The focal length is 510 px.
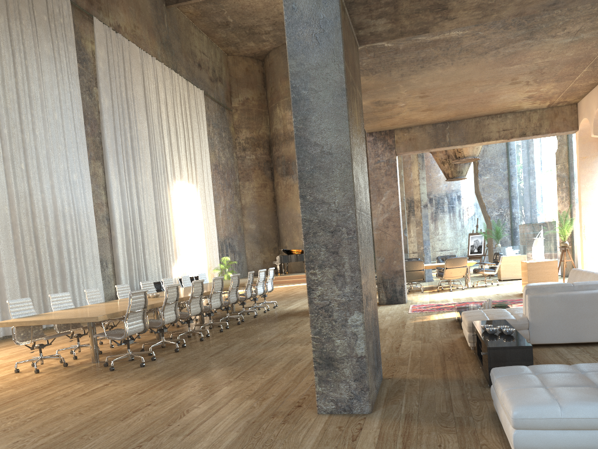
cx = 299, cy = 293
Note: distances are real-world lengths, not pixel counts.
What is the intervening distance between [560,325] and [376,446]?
11.6ft

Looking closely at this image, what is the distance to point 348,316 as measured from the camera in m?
4.09

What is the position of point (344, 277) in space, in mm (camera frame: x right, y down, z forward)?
(359, -131, 4068)

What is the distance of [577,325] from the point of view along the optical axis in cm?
583

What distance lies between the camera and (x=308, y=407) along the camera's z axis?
4423 mm

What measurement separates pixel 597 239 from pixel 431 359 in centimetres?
685

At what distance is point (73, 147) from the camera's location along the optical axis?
13.7 m

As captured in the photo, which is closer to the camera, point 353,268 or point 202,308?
point 353,268

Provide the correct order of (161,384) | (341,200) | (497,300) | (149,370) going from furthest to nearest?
(497,300) > (149,370) > (161,384) > (341,200)

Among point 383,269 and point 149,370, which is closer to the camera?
point 149,370

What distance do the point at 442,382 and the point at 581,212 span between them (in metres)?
7.67

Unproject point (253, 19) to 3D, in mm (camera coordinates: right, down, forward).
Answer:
(-1964, -11896, 22274)

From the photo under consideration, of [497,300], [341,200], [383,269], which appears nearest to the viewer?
[341,200]

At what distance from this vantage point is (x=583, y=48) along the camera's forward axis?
23.8ft

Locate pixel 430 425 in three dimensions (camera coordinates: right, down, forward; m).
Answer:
(0.96, 0.96, 3.75)

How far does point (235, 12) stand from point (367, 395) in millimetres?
21687

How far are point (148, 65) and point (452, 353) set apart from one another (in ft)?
53.1

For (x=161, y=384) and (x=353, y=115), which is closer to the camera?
(x=353, y=115)

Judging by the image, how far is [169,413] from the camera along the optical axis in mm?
4602

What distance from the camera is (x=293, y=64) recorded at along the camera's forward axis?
4.00 m

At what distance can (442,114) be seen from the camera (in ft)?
33.9

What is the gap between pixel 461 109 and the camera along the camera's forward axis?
10.0 meters

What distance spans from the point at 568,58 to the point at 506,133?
317cm
